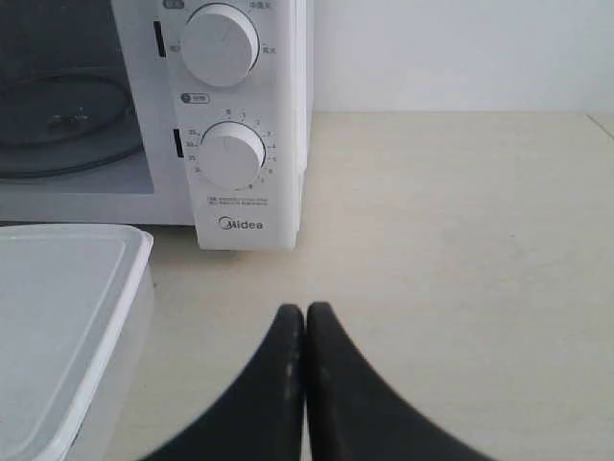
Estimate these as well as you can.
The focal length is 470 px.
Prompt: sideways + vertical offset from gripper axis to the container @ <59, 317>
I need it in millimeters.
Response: left by 144 millimeters; down by 87 millimeters

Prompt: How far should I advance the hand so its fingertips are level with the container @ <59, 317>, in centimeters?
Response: about 14.4 centimeters

